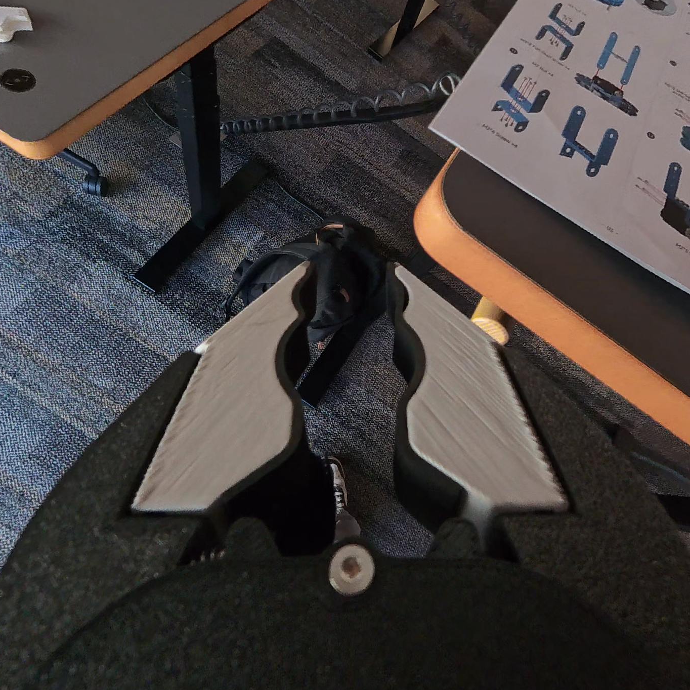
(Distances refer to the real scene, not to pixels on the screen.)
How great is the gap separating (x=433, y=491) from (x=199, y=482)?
39 millimetres

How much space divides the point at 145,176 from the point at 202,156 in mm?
443

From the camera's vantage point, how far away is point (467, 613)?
0.051 m

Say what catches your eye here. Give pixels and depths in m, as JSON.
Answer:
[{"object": "black bag", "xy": [335, 277], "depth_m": 0.900}, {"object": "orange-edged dark table", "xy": [529, 314], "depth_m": 0.201}, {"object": "open instruction booklet", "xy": [650, 135], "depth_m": 0.227}]

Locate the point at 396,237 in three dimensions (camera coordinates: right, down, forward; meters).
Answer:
(0.192, -0.412, 1.458)

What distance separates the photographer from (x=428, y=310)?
0.106 meters

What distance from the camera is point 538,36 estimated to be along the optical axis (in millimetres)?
233

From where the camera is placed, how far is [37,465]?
1035 millimetres

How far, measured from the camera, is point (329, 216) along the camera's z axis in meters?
1.367

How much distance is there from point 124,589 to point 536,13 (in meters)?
0.345

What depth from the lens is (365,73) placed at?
1611 millimetres

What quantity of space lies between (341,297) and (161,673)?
0.918 m

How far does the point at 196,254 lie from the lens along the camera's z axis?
1249 mm

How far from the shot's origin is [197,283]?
123.0cm

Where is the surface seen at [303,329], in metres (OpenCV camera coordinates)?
(-0.010, -0.005, 0.102)
